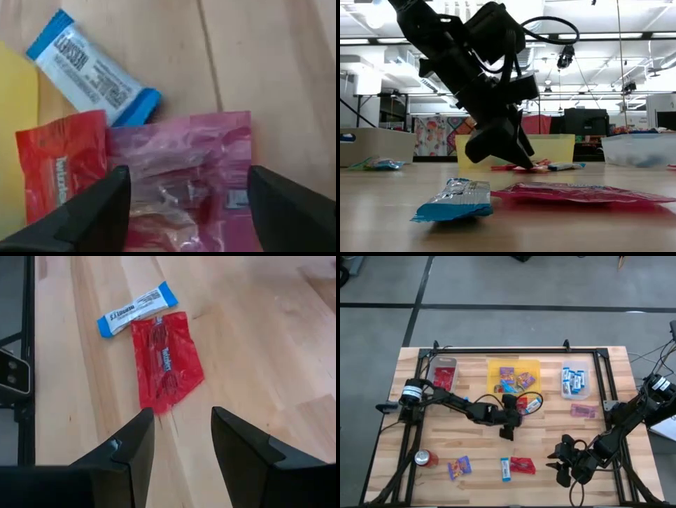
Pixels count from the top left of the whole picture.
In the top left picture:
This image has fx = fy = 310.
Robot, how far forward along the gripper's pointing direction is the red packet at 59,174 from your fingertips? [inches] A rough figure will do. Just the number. 1
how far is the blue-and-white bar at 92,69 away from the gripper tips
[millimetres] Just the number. 77
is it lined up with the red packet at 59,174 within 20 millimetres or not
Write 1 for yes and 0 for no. 0
